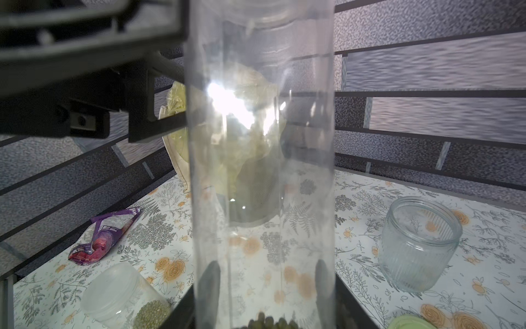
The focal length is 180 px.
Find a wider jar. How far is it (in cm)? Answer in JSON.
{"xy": [422, 229], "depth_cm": 25.3}
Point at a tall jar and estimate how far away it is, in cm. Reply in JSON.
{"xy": [271, 248], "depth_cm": 6.1}
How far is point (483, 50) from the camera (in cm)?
32.9
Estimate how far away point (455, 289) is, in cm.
29.2
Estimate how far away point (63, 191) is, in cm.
51.8
